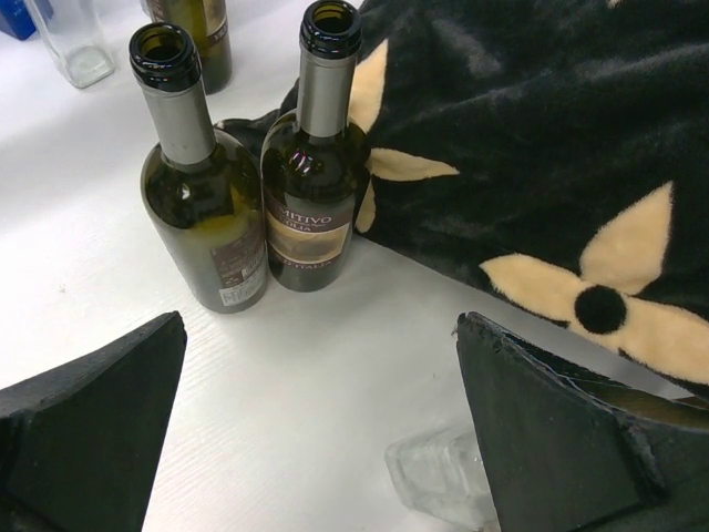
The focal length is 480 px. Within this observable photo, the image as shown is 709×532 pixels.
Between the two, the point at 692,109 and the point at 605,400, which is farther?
the point at 692,109

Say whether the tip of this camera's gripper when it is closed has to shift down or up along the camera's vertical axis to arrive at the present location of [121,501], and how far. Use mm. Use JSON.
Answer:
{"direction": "down", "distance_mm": 34}

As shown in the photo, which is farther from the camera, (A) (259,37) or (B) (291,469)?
(A) (259,37)

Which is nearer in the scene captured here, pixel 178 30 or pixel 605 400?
pixel 605 400

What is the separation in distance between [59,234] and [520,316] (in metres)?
0.468

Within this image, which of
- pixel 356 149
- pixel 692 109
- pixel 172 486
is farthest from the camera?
pixel 172 486

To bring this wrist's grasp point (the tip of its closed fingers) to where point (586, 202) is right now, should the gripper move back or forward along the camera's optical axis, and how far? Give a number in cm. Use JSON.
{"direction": "forward", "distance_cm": 12.1}

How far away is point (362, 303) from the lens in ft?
1.558

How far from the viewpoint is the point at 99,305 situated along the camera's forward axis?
0.436 meters

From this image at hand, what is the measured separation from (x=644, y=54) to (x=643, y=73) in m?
0.014

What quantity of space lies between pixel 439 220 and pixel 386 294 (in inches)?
5.40

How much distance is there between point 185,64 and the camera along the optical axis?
0.198m

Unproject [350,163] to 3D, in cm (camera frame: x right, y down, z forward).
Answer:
(-0.3, -6.4, 29.9)

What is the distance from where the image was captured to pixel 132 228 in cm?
46.8

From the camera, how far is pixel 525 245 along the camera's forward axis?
1.051 feet

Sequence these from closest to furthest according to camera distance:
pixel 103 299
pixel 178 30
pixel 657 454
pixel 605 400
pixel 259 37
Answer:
pixel 657 454 < pixel 605 400 < pixel 178 30 < pixel 103 299 < pixel 259 37

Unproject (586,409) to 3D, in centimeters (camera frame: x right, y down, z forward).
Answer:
(3.7, 2.3, 7.8)

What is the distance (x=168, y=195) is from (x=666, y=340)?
0.289 m

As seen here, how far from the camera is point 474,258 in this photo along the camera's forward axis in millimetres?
360

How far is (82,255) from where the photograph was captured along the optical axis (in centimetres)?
45.1

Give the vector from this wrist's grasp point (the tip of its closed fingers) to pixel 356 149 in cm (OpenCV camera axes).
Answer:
(1.2, -9.0, 14.9)

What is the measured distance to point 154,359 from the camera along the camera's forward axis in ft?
0.388

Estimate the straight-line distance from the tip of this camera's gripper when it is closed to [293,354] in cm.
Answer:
30.8

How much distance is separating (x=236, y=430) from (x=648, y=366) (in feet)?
1.030

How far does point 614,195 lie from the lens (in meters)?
0.257

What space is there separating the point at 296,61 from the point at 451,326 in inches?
14.26

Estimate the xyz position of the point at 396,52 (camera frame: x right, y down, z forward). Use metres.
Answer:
(0.028, -0.146, 0.331)
